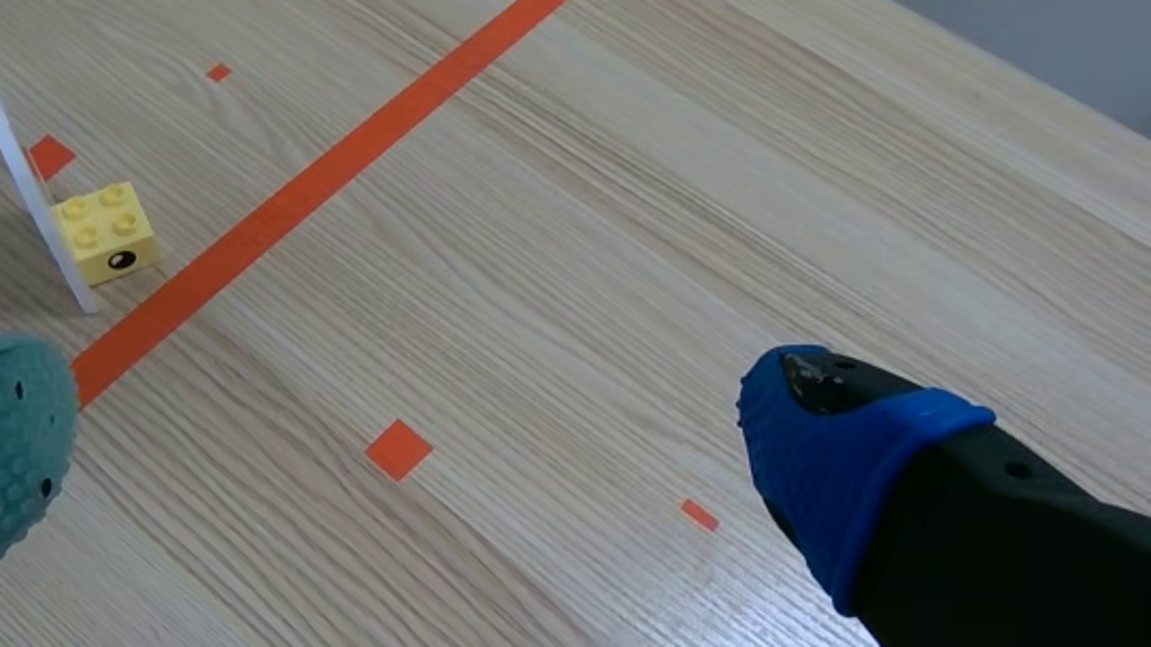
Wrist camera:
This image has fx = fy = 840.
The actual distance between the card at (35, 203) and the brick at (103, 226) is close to 27 mm.
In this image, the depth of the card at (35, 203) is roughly 319 mm.
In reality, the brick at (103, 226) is 35 mm wide.
